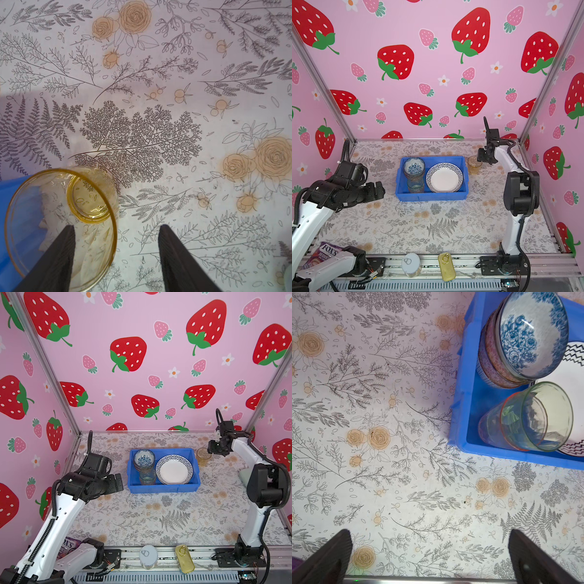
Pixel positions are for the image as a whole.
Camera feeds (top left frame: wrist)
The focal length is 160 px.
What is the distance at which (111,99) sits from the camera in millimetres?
198

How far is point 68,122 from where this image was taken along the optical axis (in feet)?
0.64

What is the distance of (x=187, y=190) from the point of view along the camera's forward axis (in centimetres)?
20.4

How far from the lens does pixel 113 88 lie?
0.20 m

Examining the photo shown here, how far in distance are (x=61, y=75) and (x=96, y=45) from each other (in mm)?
57

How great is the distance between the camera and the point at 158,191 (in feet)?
0.66

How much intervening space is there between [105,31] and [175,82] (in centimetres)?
10.6

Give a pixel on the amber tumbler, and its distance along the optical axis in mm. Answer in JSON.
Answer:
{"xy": [88, 202], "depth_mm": 197}

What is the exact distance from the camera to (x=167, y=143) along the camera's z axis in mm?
203

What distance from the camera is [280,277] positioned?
0.21 meters

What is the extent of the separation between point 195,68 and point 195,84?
0.02 meters

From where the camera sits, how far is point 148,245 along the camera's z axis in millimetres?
202

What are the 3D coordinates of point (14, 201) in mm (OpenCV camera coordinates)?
(-95, 38, 105)

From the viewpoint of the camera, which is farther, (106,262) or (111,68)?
(111,68)

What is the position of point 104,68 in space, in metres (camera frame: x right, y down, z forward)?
(-0.053, -0.091, 0.198)

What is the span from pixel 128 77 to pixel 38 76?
119 millimetres

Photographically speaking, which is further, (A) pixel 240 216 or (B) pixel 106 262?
(A) pixel 240 216
